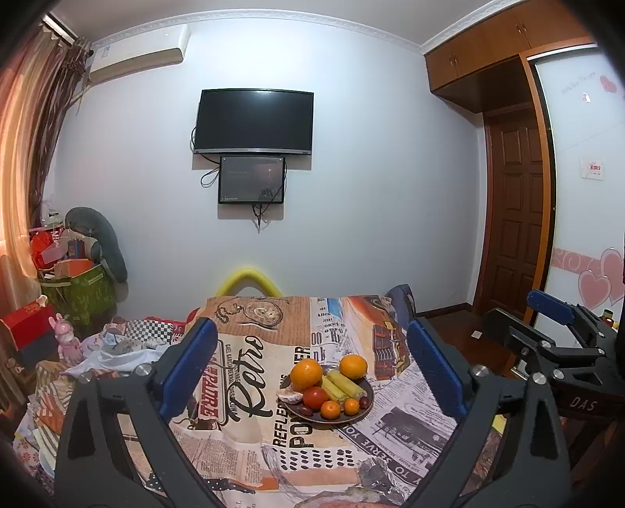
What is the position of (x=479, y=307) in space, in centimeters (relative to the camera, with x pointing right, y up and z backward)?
(164.6, -55.3, -192.8)

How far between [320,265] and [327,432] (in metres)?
1.287

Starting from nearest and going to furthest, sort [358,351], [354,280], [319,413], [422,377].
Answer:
[319,413] < [422,377] < [358,351] < [354,280]

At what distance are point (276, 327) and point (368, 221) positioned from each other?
45.24 inches

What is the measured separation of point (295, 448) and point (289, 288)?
129.2cm

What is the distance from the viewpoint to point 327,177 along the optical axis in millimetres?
1507

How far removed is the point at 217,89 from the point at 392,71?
1339 mm

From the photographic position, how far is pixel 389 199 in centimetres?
164.6

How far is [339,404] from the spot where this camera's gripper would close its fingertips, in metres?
0.364

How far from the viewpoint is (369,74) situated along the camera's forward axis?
141.9cm

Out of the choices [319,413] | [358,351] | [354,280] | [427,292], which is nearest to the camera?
[319,413]

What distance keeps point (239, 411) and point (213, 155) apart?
4.511 ft

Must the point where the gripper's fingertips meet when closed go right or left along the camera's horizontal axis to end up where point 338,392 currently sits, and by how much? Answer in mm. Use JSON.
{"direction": "right", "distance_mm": 49}

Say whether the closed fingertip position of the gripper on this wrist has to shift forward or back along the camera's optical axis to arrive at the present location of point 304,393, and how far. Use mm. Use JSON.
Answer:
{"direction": "forward", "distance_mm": 273}

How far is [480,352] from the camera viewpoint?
1.385m

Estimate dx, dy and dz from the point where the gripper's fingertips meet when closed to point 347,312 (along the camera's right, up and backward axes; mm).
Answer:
(113, -167, -648)

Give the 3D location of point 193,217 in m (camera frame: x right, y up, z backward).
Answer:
(-0.739, 0.210, -1.345)

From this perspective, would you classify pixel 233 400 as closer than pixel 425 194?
Yes

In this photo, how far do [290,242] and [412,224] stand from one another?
0.942 m

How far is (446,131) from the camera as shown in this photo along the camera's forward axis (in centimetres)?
166.8

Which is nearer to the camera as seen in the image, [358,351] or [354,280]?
[358,351]

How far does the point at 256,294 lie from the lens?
1521 millimetres

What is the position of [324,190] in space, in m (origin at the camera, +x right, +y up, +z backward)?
(0.071, 0.393, -1.518)

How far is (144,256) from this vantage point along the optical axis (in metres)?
1.292

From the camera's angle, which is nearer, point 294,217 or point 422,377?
point 422,377

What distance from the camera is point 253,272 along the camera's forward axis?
1473 millimetres

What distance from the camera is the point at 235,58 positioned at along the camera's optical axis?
3.880 feet
